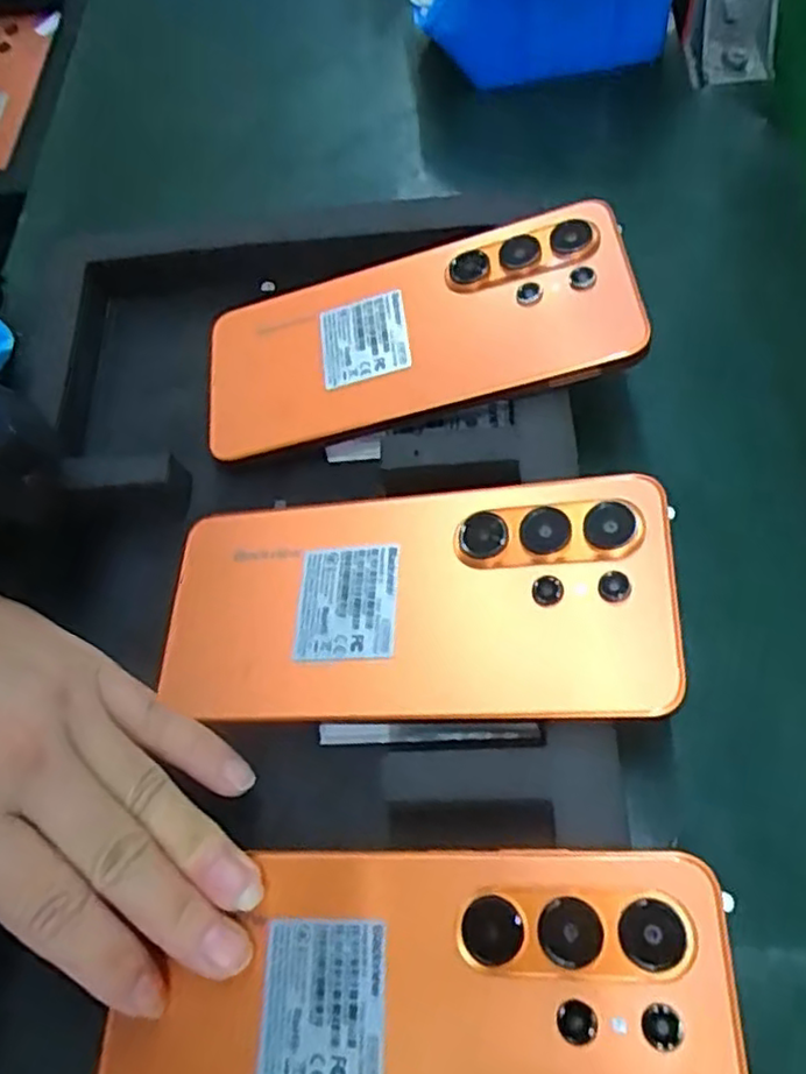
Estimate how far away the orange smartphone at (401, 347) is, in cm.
30.2
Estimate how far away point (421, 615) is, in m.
0.25
